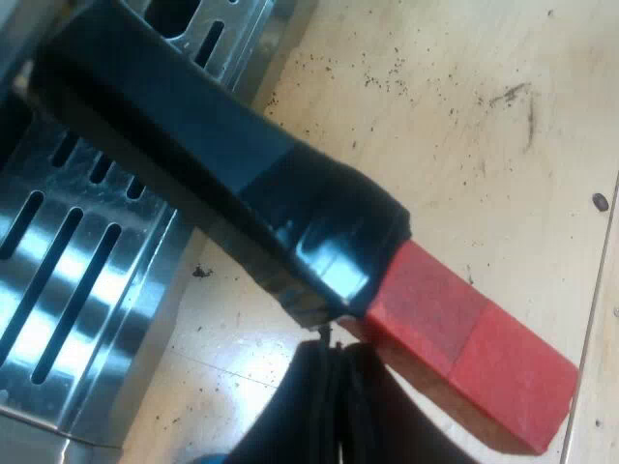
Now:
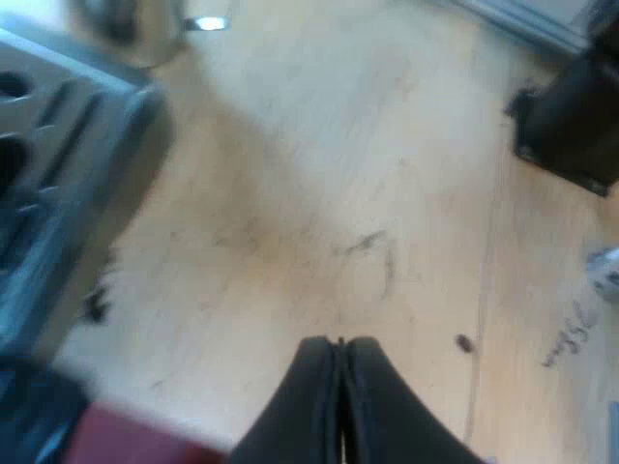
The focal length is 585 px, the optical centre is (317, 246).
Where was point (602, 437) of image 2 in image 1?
out of view
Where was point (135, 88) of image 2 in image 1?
out of view
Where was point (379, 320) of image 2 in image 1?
[519, 172]
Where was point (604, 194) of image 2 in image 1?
out of view
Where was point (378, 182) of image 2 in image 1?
[525, 31]
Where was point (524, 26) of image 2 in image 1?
out of view
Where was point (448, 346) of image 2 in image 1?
[586, 204]
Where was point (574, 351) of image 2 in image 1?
out of view
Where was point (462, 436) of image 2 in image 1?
[592, 287]
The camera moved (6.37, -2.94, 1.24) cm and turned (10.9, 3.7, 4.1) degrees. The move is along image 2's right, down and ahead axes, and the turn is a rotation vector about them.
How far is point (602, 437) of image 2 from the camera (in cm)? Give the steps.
Match in image 1: out of view, so can't triangulate
Depth by eye ≈ 38.4 cm
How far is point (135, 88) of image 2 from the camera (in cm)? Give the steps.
Match in image 1: out of view, so can't triangulate
Depth by eye ≈ 32.8 cm
